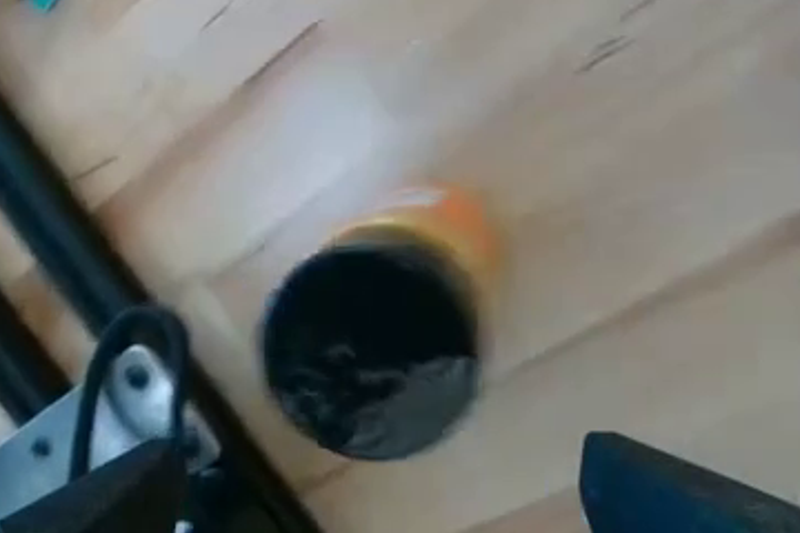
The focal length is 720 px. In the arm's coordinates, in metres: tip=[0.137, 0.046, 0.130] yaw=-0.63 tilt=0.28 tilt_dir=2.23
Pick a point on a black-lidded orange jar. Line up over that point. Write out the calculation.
Black-lidded orange jar: pixel (372, 345)
Going straight down, the gripper lands at: (405, 387)
Gap right in the picture ~ -0.007 m
Gap up in the picture ~ 0.008 m
Picture right, in the arm's axes = (cos(yaw), sin(yaw)) = (cos(-0.63), sin(-0.63)) = (0.808, -0.589)
Picture up, in the arm's axes = (-sin(yaw), cos(yaw)) = (0.589, 0.808)
Move = gap right * picture right + gap up * picture up = -0.007 * (0.808, -0.589) + 0.008 * (0.589, 0.808) = (-0.001, 0.011) m
New position = tip + move = (0.137, 0.046) + (-0.001, 0.011) = (0.136, 0.057) m
Distance to move = sqrt((-0.001)**2 + 0.011**2) = 0.011 m
Lined up to begin with (within 0.02 m)? 0.011 < 0.02, so yes
